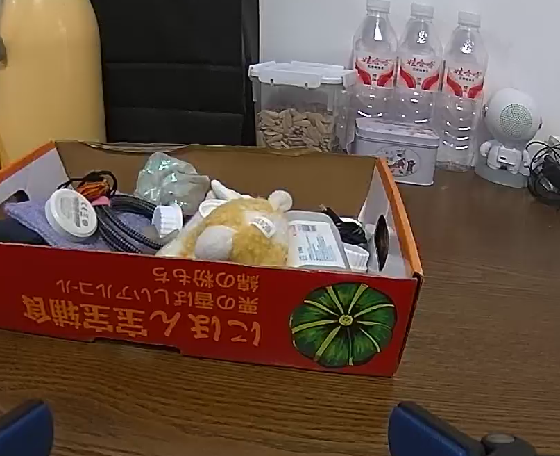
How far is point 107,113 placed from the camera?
67.7 centimetres

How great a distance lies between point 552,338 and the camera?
1.141 ft

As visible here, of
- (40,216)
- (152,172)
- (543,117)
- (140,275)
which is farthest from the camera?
(543,117)

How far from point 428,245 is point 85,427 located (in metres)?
0.350

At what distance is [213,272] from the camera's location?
0.898ft

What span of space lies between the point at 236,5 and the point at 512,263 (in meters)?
0.427

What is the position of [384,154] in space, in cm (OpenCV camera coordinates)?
(12.8, -9.1, 62.3)

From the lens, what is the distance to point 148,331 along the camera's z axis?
0.976ft

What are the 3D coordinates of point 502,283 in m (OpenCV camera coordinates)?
(0.195, 0.044, 0.422)

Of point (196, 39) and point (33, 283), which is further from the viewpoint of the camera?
point (196, 39)

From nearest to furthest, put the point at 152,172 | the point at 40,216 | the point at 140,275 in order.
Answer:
the point at 140,275
the point at 40,216
the point at 152,172

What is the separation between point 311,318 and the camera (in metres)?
0.283

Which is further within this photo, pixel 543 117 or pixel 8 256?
pixel 543 117

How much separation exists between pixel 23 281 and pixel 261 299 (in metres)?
0.147

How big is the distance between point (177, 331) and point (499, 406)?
7.94 inches

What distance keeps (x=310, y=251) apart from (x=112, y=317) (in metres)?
0.124

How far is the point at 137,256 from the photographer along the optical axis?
274mm

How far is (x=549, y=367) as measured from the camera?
1.040ft

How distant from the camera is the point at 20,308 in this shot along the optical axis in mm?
300

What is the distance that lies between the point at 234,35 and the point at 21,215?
0.389m

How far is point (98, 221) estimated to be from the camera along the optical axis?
0.361 m

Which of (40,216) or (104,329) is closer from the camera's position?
(104,329)

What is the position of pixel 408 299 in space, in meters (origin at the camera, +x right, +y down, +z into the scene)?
(0.070, 0.038, 0.273)
